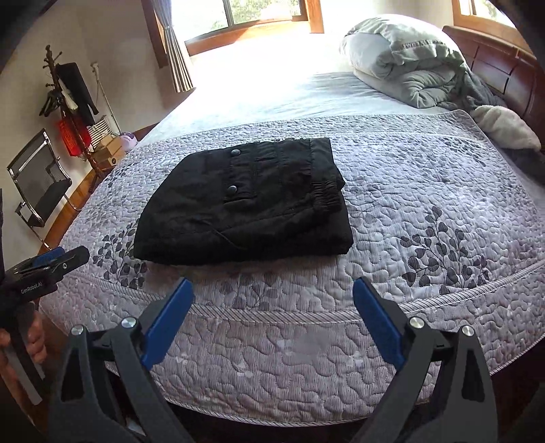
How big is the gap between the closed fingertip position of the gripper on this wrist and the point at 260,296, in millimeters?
162

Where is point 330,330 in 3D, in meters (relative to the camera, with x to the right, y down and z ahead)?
(0.072, 0.132, 0.235)

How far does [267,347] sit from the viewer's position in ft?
0.758

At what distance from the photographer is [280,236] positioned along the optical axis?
0.840 feet

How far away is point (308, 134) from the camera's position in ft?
1.827

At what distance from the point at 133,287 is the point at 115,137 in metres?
2.293

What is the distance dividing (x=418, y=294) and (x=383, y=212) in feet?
0.495

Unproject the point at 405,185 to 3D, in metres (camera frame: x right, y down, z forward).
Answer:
(0.262, -0.079, 0.352)

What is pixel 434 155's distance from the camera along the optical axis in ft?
1.313

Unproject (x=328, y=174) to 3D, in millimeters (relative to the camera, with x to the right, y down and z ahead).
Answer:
(77, -72, 284)

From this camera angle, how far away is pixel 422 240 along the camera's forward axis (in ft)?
0.905

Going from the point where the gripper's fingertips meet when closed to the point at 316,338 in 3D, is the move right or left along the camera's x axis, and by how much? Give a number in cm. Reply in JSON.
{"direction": "right", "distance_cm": 5.3}

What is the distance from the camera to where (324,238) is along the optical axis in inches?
10.44

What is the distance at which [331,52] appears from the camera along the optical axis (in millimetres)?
1137

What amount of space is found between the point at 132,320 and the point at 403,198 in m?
0.409

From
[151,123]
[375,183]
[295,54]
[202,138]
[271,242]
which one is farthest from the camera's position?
[151,123]

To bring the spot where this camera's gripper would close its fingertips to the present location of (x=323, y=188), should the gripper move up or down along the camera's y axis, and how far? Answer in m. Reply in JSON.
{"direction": "up", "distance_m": 0.086}

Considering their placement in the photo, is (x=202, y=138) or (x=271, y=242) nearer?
(x=271, y=242)

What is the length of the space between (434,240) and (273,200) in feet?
0.889

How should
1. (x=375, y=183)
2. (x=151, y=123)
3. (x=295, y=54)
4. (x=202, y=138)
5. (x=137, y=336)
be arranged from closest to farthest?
1. (x=137, y=336)
2. (x=375, y=183)
3. (x=202, y=138)
4. (x=295, y=54)
5. (x=151, y=123)

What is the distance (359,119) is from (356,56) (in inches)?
22.06

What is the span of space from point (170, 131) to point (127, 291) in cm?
74.7

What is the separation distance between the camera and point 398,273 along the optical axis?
10.21 inches

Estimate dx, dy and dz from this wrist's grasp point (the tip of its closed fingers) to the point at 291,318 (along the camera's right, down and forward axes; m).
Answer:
(0.022, 0.083, 0.123)

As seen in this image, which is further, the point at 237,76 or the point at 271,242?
the point at 237,76

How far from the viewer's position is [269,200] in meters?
0.290

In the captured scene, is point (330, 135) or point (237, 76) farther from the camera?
point (237, 76)
